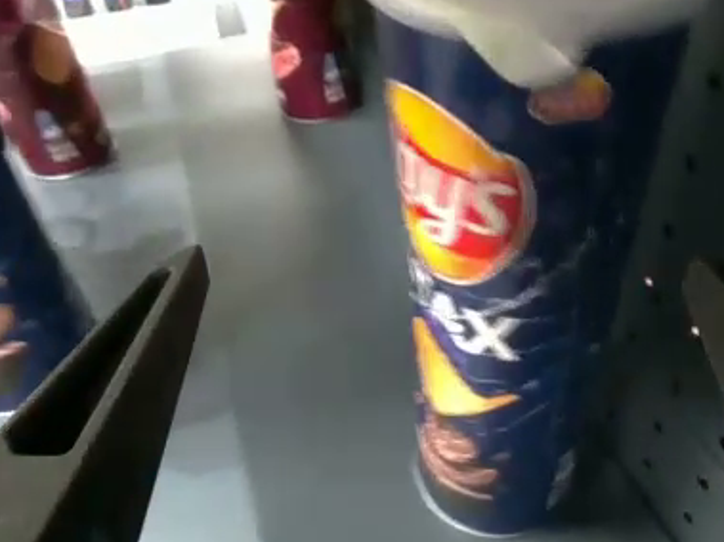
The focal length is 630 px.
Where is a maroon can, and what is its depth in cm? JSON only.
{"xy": [314, 60], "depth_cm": 48.6}
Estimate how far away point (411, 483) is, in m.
0.289
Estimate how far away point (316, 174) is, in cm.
48.1
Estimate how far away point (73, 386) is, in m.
0.088
